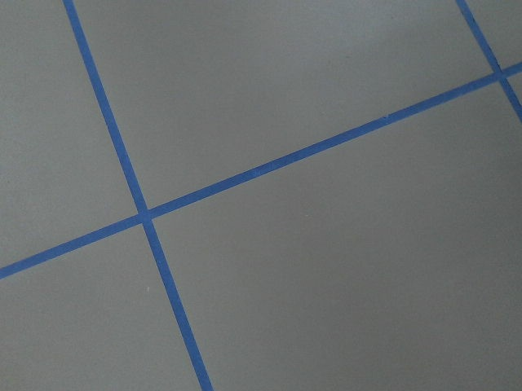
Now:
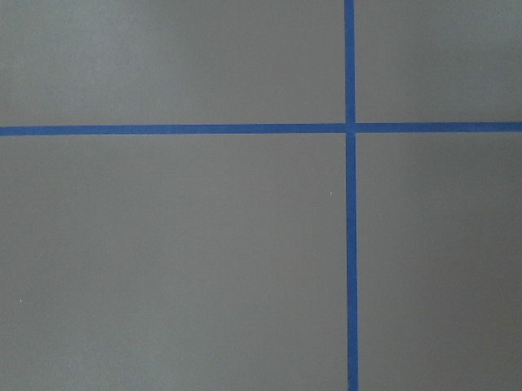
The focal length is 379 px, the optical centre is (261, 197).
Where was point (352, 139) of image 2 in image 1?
[151, 227]
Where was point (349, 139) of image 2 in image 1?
[148, 228]
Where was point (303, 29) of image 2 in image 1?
[66, 139]
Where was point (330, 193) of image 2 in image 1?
[148, 288]
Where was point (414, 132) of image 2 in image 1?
[206, 197]
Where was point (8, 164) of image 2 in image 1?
out of view
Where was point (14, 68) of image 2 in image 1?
out of view
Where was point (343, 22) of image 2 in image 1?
[102, 119]
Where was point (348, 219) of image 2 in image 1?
[175, 306]
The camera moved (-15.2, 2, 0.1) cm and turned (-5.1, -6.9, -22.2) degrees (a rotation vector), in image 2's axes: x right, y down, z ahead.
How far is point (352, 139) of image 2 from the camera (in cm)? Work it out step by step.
Same point in image 1: (151, 227)
Lens distortion: small
Corrected for the turn = (151, 227) rotated by (5.1, 6.9, 22.2) degrees = (201, 160)
Disparity in x = 201 - 352 = -151 px
Pixels from centre = 201 - 261 = -60 px
Depth = (focal length * move right - pixels from centre * move ahead) / disparity = (379 * (-15.2) - (-60) * 0.1) / (-151) = (-5760.8 - (-6)) / (-151) = -5754.8 / (-151) = 38.1 cm
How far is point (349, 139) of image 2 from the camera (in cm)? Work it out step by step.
Same point in image 1: (148, 228)
Lens distortion: small
Corrected for the turn = (148, 228) rotated by (5.1, 6.9, 22.2) degrees = (198, 159)
Disparity in x = 198 - 349 = -151 px
Pixels from centre = 198 - 261 = -63 px
Depth = (focal length * move right - pixels from centre * move ahead) / disparity = (379 * (-15.2) - (-63) * 0.1) / (-151) = (-5760.8 - (-6.3)) / (-151) = -5754.5 / (-151) = 38.1 cm
